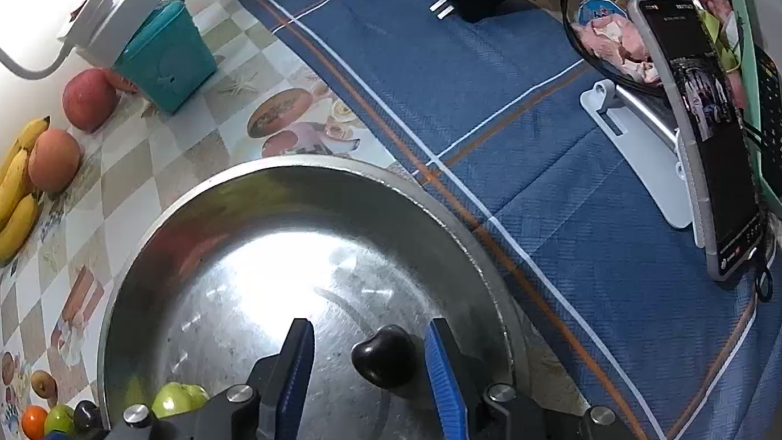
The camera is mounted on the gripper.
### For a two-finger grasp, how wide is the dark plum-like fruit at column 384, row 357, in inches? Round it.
1 in

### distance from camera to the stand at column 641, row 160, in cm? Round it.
17 cm

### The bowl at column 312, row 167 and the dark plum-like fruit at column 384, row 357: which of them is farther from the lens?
the bowl

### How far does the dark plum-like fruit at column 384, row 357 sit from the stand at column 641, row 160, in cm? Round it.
20 cm

